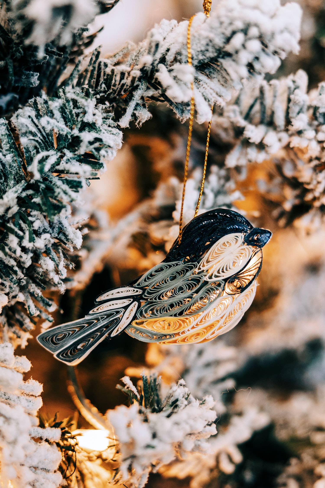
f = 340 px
The actual length of the chickadee ornament at pixel (x=175, y=292) is close to 4 inches.
